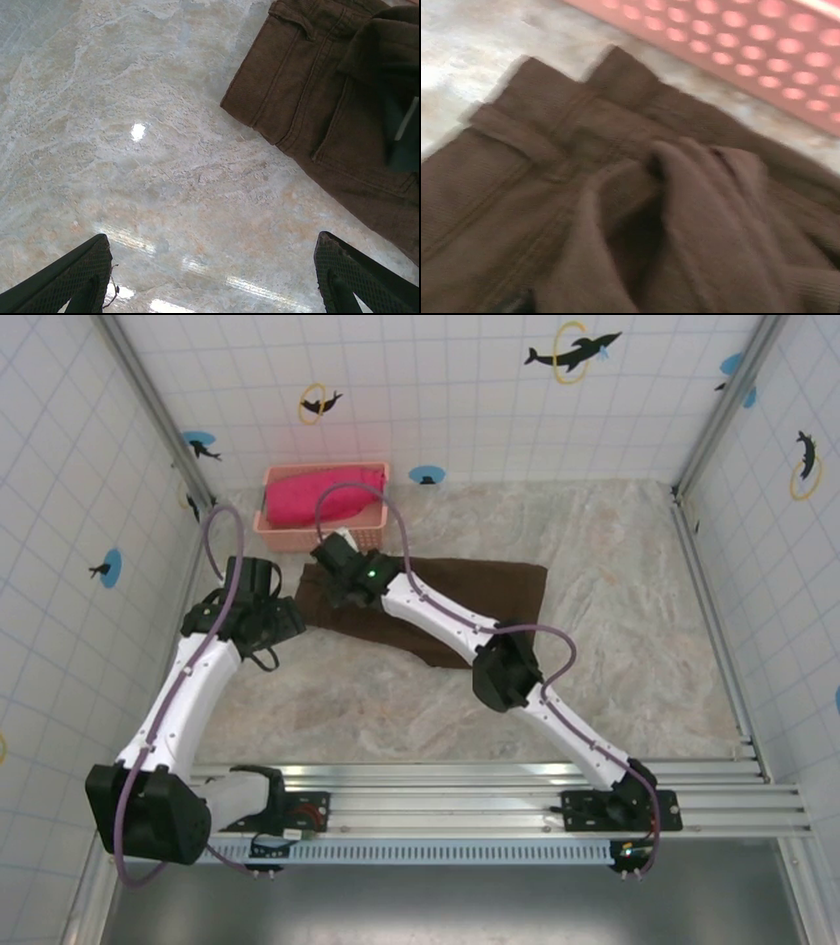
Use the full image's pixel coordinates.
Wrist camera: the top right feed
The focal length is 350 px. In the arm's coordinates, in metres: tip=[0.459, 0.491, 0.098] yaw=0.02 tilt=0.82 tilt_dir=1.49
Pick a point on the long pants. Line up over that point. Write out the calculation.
Long pants: pixel (526, 187)
Where the gripper would land: (680, 308)
Error right in the image ≈ -0.066 m
Error up in the image ≈ 0.051 m
Image right, in the arm's axes = (cos(yaw), sin(yaw)) = (cos(0.02), sin(0.02)) = (1.000, 0.020)
Image up, in the arm's axes = (-sin(yaw), cos(yaw)) = (-0.020, 1.000)
Move = error right × image right + error up × image up = -0.066 × (1.000, 0.020) + 0.051 × (-0.020, 1.000) = (-0.067, 0.050) m
New position = tip + move = (0.459, 0.491) + (-0.067, 0.050) = (0.392, 0.541) m
Length of the move = √((-0.067)² + 0.050²) = 0.084 m
Lined up to begin with (within 0.02 m)? 0.084 ≥ 0.02, so no
